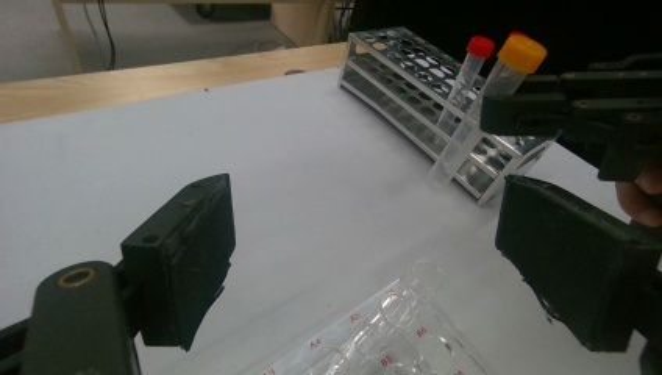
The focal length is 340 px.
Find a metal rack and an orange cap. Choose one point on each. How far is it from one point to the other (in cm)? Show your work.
Metal rack: at (408, 63), depth ~ 38.9 cm
Orange cap: at (522, 53), depth ~ 17.5 cm
Offset across the image ~ 7.4 cm
Depth offset = 38.9 - 17.5 = 21.4 cm
Straight-line distance = sqrt(offset across the image**2 + depth offset**2) = sqrt(7.4**2 + 21.4**2) = 22.6 cm
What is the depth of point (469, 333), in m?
0.251
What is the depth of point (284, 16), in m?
2.120
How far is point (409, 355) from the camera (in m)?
0.160
